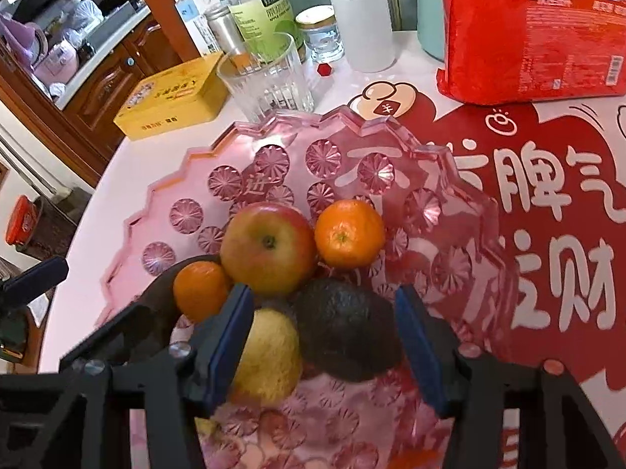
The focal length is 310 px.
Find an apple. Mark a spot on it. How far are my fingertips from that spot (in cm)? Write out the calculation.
Where the fingertips would meet: at (325, 294), depth ~ 12.9 cm
Apple: at (268, 250), depth ~ 18.8 cm
Forward = object depth - fingertip depth = 18.8 - 12.9 = 5.9 cm
Right of the fingertips ~ -3.6 cm
Down from the fingertips ~ -1.1 cm
Total distance = sqrt(forward**2 + right**2 + down**2) = sqrt(5.9**2 + (-3.6)**2 + (-1.1)**2) = 7.0 cm
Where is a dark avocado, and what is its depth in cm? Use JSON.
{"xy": [345, 325], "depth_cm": 14.9}
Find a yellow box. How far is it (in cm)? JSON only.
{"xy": [185, 95], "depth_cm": 34.0}
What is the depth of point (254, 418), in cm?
15.9
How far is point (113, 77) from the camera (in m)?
1.009
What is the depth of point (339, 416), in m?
0.154
